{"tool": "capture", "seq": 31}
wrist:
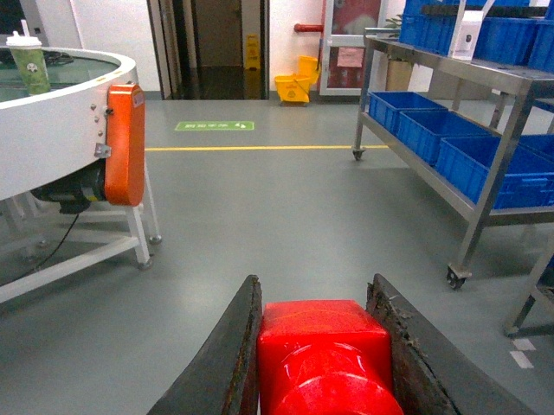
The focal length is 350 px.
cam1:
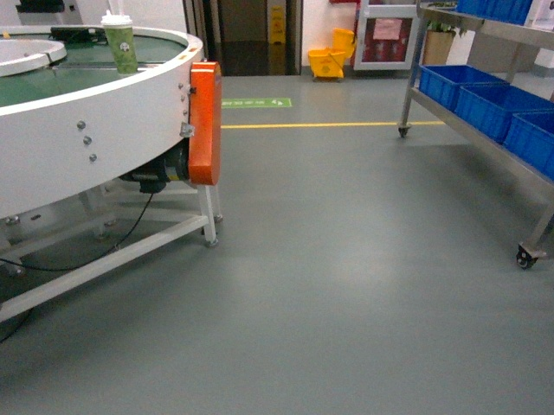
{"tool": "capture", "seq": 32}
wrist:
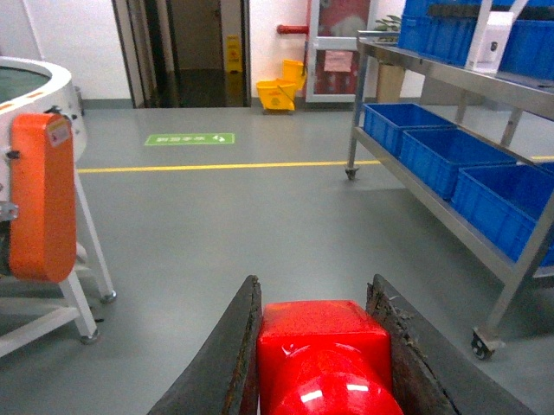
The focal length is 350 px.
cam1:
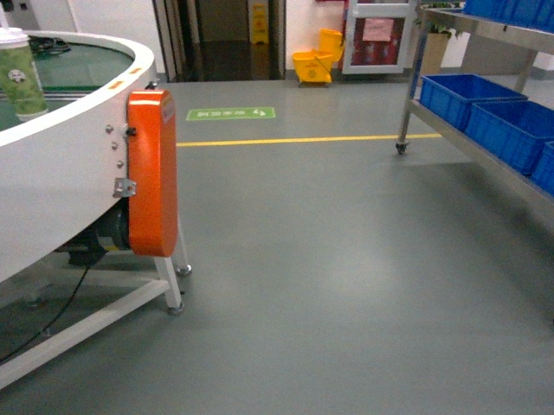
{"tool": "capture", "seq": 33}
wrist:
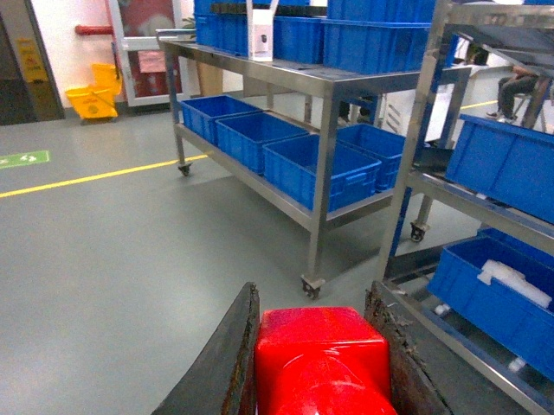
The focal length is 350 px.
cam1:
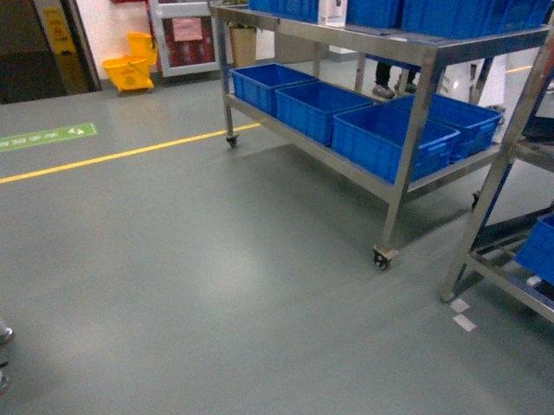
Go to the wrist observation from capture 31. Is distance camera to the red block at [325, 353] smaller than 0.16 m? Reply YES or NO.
YES
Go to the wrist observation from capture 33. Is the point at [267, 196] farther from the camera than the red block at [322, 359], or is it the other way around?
the point at [267, 196]
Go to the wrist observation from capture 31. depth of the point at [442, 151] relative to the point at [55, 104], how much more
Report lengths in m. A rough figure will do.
0.6 m
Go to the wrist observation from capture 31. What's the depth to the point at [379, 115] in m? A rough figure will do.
2.3 m
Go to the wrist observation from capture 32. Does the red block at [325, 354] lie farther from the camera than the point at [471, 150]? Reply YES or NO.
NO
